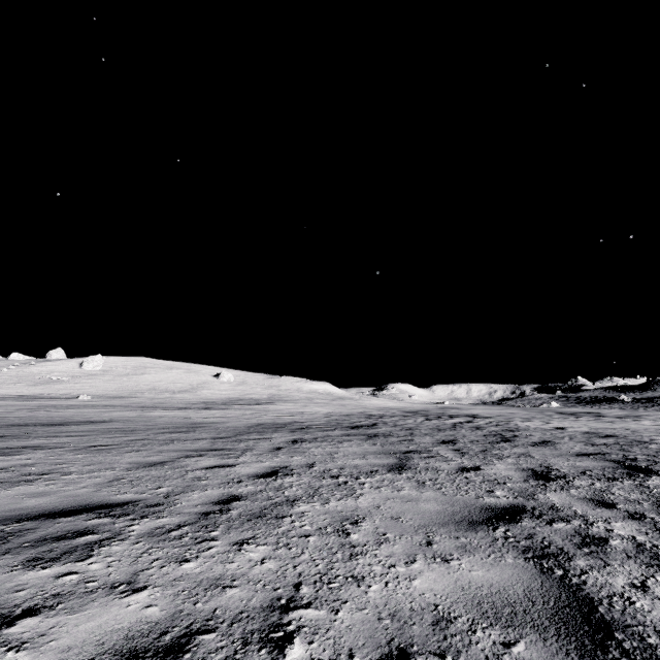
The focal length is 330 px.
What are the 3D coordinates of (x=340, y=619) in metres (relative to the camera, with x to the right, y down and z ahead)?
(0.05, 1.43, 1.63)

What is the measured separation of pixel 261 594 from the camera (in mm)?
1821

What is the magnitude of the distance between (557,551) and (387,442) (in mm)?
6557

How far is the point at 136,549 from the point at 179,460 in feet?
12.7

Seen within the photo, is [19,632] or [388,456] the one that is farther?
[388,456]

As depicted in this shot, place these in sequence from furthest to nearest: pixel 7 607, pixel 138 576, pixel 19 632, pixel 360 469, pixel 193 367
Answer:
pixel 193 367 → pixel 360 469 → pixel 138 576 → pixel 7 607 → pixel 19 632

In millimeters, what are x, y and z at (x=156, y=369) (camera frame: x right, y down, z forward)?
(-36300, 8294, 68938)

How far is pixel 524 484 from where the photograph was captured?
4.54 m

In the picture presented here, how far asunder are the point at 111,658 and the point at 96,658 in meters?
0.06

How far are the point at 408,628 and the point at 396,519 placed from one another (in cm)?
156

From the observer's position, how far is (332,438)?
9648 mm

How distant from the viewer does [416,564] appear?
220cm

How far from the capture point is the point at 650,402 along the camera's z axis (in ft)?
216

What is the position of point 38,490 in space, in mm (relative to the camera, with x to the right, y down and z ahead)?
(-3416, 1880, 3869)

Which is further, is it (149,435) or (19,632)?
(149,435)

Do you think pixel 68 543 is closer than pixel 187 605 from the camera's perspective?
No

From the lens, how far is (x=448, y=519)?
3100mm

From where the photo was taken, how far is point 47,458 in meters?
5.95

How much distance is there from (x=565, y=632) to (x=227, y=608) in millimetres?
1646

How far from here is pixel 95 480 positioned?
14.5ft

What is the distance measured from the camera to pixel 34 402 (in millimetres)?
30234

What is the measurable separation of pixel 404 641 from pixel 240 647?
0.72 metres

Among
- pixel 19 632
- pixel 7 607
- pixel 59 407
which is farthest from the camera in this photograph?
pixel 59 407
